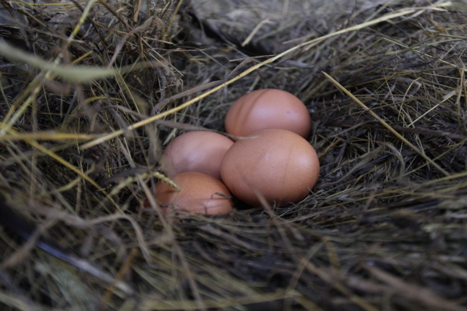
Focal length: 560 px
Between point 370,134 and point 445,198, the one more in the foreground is point 445,198.
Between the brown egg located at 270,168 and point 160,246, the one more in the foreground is point 160,246.
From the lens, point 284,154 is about 30.8 centimetres away.
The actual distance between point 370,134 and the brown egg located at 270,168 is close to 7.0 centimetres.
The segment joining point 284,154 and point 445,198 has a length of 9.0 centimetres.
